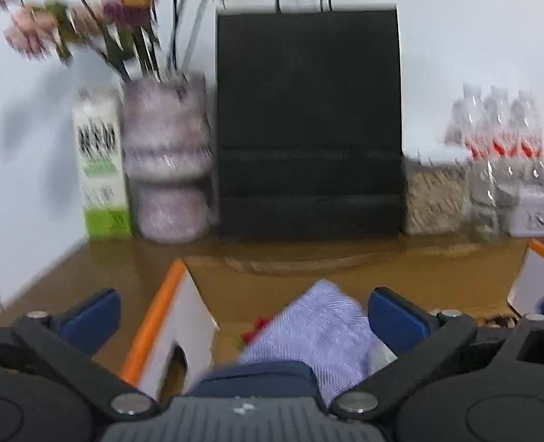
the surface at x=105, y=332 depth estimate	0.13 m.
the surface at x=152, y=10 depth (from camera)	0.41 m.
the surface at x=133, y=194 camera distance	0.58 m.
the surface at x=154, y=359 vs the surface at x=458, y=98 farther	The surface at x=458, y=98.
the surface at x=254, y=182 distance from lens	0.53 m.
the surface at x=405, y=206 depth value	0.55 m.
